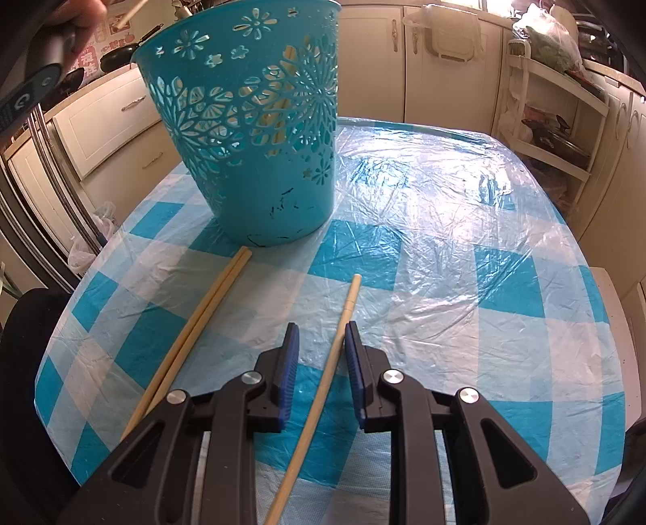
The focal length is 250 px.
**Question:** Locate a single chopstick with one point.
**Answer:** x=323, y=384

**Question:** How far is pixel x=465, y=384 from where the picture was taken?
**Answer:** roughly 10.0 centimetres

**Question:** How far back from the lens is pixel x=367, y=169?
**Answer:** roughly 23.2 centimetres

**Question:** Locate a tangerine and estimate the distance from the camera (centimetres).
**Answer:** I can't spot any tangerine.

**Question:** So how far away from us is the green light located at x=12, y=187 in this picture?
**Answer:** I can't spot any green light.

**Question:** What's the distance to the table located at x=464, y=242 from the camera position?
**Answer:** roughly 16.0 centimetres

